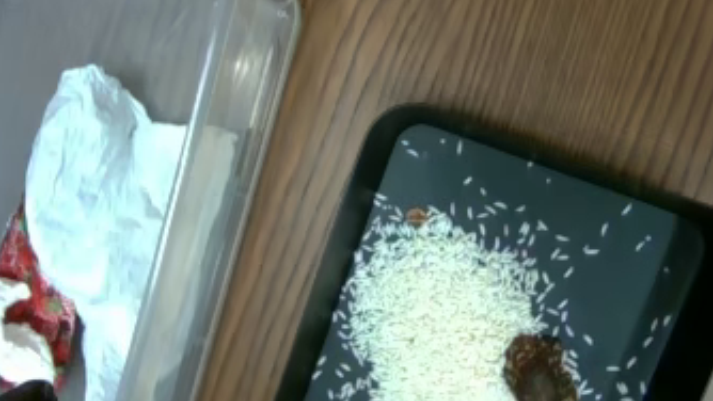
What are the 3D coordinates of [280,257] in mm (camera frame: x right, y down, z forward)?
(-41, 30, 383)

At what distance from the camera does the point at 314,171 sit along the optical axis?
37.4 cm

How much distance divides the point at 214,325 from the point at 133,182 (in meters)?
0.09

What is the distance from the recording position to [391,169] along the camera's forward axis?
36.5 centimetres

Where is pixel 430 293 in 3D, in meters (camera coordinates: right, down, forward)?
(0.039, 0.049, 0.368)

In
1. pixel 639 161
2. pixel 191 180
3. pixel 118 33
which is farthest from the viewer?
pixel 118 33

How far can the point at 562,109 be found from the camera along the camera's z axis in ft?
1.14

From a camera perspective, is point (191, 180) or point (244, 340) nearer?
point (191, 180)

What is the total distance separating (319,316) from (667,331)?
0.597 ft

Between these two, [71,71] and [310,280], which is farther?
[310,280]

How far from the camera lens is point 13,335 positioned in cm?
37.0

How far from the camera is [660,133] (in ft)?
1.12

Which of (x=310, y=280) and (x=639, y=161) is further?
(x=310, y=280)

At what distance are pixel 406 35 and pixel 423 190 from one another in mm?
82

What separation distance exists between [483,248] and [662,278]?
9.2 centimetres

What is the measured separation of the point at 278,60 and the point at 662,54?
19.6cm

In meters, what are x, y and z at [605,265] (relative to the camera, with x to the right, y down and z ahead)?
(0.128, 0.033, 0.350)

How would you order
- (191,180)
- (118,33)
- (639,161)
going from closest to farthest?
(191,180) → (639,161) → (118,33)

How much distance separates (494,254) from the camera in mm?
360

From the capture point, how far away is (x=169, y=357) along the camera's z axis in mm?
363

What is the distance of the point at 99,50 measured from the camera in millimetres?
383

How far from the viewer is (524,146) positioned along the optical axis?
351 millimetres

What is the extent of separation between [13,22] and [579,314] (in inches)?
13.62
